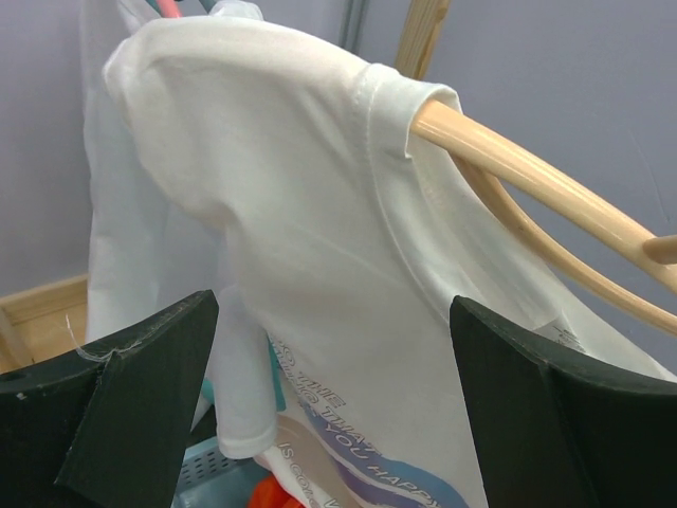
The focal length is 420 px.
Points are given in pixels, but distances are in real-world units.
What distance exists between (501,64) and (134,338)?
65.6 centimetres

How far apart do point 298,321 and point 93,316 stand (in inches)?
15.03

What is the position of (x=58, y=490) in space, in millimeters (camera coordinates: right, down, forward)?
(-48, 40, 70)

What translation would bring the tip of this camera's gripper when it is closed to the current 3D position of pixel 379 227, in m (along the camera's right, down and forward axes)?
(0.017, -0.027, 0.003)

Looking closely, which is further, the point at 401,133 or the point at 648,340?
the point at 648,340

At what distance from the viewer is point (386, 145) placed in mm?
130

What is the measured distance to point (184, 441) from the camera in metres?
0.120

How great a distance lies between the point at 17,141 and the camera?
20.12 inches

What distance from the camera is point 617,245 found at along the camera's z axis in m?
0.116

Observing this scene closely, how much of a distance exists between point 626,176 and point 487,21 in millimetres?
292

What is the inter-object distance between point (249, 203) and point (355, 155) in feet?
0.191

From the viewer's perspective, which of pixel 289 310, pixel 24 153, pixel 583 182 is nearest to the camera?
pixel 289 310

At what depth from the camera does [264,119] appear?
15.4cm

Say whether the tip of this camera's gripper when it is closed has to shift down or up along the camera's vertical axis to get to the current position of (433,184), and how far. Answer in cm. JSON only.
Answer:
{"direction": "up", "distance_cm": 4.1}

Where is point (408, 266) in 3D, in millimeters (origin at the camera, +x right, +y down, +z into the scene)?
(26, 4, 153)

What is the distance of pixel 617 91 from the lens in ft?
1.699

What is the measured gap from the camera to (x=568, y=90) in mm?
556

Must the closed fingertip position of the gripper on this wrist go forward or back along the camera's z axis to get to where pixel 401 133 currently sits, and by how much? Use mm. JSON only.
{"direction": "back", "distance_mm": 26}

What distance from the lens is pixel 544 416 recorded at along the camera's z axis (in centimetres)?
8.3

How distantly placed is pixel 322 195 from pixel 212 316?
6.1 cm

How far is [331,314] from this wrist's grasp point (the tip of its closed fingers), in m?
0.048

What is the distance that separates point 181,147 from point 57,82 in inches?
18.06

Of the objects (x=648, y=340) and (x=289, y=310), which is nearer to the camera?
(x=289, y=310)

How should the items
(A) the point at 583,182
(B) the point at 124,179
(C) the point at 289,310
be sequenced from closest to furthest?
(C) the point at 289,310
(B) the point at 124,179
(A) the point at 583,182

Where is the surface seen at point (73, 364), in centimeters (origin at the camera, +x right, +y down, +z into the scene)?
(-5.3, 2.2, 8.2)

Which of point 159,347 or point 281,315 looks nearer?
point 159,347

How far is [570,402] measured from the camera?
7.4cm
